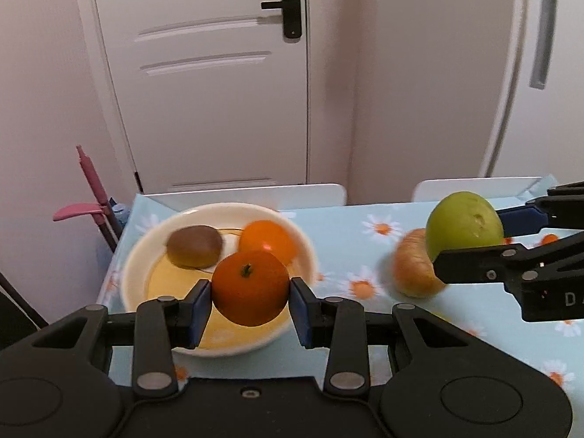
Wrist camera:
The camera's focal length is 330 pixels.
In terms of the image's left and right, which way does the tan apple go to reach the bowl at (133, 266)? -> Left.
Hey, quick question: would the kiwi be too wide for the gripper if the fingers open to 100 mm? -> No.
Judging by the photo, is the kiwi more to the left or more to the right than the tan apple? -> Left.
